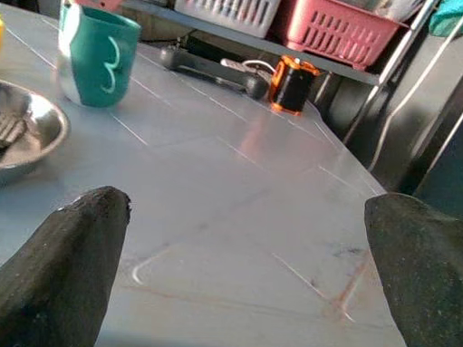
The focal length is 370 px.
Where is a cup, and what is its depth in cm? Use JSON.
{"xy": [97, 40], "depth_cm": 35.8}
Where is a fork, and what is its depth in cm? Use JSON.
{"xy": [8, 128], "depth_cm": 29.4}
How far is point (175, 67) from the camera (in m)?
0.658
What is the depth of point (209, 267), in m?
0.241
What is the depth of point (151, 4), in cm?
78.1
